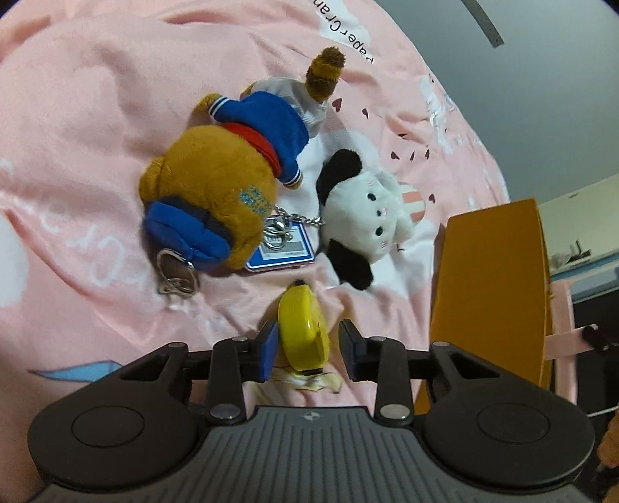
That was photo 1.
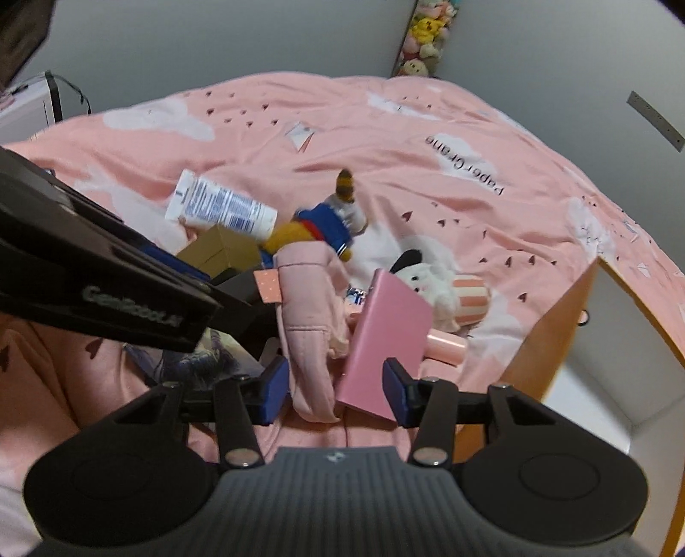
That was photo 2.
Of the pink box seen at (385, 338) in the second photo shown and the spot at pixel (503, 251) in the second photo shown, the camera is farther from the spot at pixel (503, 251) in the second photo shown.
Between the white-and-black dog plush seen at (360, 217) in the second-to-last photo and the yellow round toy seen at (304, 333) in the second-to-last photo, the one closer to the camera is the yellow round toy.
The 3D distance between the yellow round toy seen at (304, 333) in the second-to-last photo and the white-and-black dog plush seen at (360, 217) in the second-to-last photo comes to 117 mm.
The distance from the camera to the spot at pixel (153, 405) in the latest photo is 75 mm.
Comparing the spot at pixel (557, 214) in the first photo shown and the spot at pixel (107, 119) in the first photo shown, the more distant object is the spot at pixel (557, 214) in the first photo shown.
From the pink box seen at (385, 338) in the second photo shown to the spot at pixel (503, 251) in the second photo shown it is 256 mm.
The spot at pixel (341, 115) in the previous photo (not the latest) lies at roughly 232 mm from the camera.
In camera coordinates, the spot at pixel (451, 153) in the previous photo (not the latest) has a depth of 672 mm.
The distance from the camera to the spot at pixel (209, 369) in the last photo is 187 mm.
